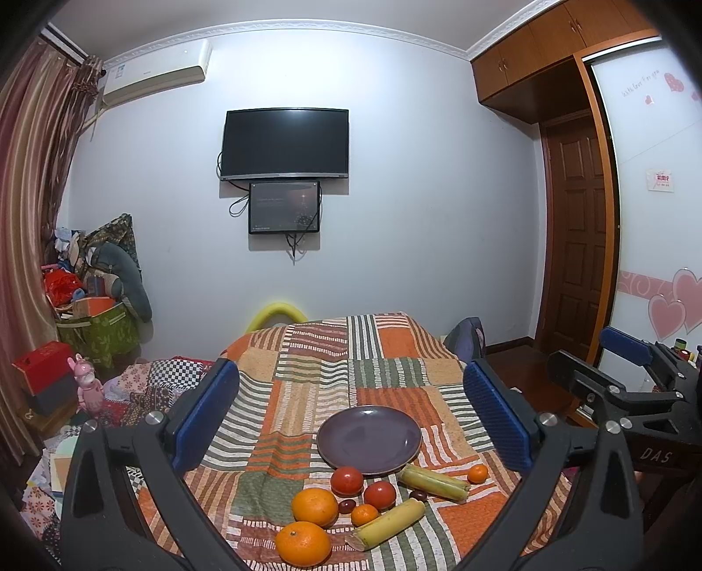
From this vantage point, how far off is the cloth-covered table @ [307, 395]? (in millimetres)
About 596 millimetres

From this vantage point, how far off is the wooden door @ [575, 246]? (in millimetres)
About 1532 millimetres

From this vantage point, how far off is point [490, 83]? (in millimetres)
About 1387 millimetres

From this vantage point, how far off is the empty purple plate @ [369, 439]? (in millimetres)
About 449 millimetres

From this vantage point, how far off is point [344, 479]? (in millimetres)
About 315 millimetres

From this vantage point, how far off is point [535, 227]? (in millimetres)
About 1886 millimetres

